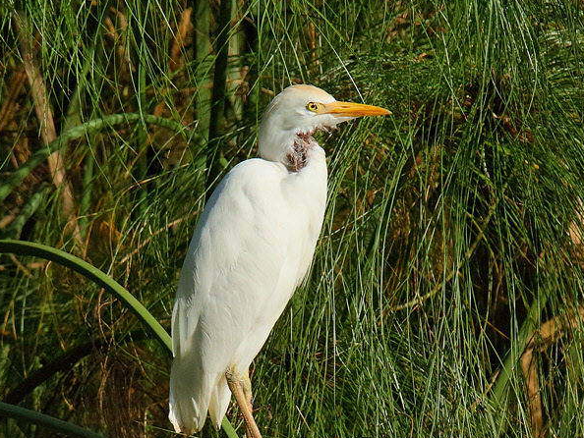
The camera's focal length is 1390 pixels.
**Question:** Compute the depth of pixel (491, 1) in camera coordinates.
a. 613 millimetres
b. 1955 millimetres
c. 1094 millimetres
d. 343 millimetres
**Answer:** c. 1094 millimetres

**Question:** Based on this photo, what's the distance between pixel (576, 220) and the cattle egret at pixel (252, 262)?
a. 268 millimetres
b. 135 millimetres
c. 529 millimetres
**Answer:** a. 268 millimetres

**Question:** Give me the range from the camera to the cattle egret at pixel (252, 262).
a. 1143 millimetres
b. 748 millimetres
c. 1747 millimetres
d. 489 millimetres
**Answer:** a. 1143 millimetres

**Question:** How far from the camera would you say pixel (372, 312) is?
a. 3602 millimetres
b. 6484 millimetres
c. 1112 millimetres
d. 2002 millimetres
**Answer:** c. 1112 millimetres

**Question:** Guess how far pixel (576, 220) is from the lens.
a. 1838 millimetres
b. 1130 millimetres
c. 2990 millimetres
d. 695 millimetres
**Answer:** b. 1130 millimetres

